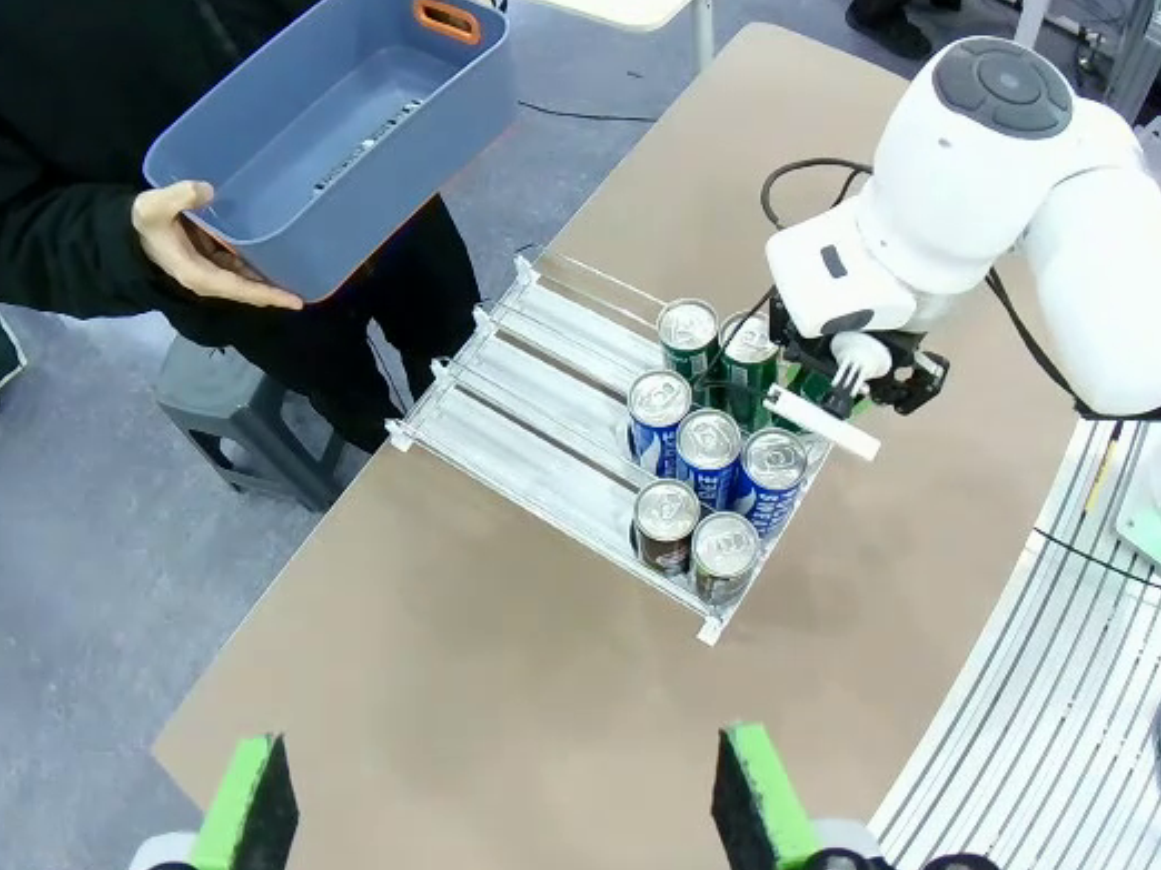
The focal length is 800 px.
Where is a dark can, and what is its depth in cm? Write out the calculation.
Position in the image: (668, 510)
Endpoints: (634, 519), (693, 532)
Apparent size = sqrt((693 - 634)^2 + (532 - 519)^2) = 60 px
Actual size: about 4.7 cm
Distance from the camera = focal length * actual size / apparent size = 800 * 4.7 / 60 = 62.7 cm
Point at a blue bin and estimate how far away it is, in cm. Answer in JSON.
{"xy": [328, 139], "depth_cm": 65.4}
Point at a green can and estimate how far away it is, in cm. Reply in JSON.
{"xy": [748, 357], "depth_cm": 62.0}
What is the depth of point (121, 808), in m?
1.65
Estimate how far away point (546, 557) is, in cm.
74.8
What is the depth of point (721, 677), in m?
0.68
